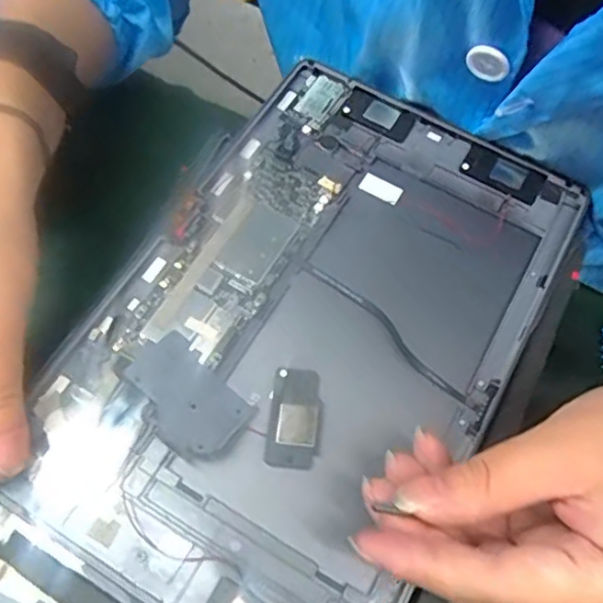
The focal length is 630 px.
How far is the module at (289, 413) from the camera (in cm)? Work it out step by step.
Endpoints: (301, 369), (289, 469)
Real size ~ 4.1 cm
Size in pixels = sqrt((301 - 289)**2 + (469 - 369)**2) = 101 px
Depth = focal length * real size / size in pixels = 630 * 4.1 / 101 = 25.6 cm
